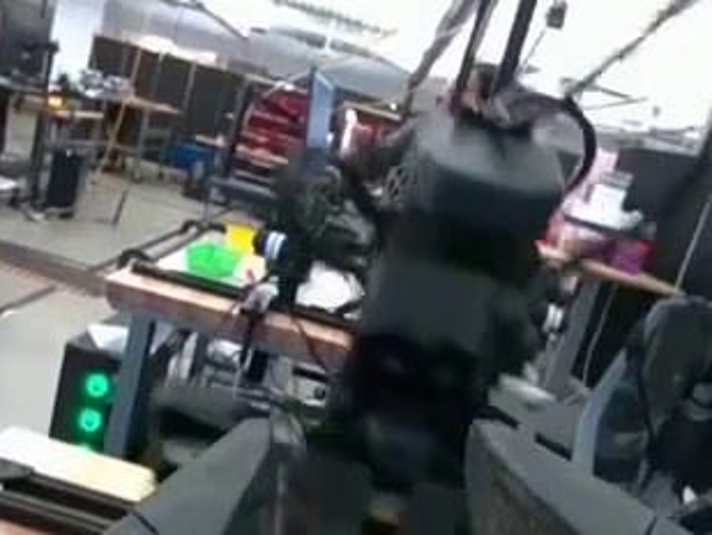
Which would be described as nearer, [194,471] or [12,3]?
[194,471]

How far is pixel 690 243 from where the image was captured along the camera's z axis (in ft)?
12.902

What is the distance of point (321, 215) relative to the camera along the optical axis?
6.247 feet

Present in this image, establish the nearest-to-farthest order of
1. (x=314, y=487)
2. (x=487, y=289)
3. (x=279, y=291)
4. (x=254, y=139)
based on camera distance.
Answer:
(x=314, y=487), (x=487, y=289), (x=279, y=291), (x=254, y=139)

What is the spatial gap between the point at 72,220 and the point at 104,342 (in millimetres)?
3759

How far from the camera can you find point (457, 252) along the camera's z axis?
0.275 m

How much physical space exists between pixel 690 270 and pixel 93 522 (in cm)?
383.2

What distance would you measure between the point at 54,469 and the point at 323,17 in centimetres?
495.3

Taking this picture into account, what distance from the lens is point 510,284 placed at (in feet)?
0.894

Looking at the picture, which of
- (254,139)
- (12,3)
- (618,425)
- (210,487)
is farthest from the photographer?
(12,3)

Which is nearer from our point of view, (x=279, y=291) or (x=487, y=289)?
(x=487, y=289)

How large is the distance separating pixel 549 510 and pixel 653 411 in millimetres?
2251

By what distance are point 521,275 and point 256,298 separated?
156.7 cm

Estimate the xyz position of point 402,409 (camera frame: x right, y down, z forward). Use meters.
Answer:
(0.016, 0.051, 0.264)

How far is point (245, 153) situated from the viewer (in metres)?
3.561

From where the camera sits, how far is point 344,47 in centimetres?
537.0

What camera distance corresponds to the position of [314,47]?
538.5cm

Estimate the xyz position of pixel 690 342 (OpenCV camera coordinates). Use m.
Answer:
(0.912, 0.209, 2.088)

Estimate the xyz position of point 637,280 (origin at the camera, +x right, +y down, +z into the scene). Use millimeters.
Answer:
(1400, 71, 3829)

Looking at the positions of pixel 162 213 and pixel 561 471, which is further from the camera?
pixel 162 213

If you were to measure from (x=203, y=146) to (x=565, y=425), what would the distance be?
12.963 feet

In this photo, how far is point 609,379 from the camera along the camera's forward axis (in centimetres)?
222.1

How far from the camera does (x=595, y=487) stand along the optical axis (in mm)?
81
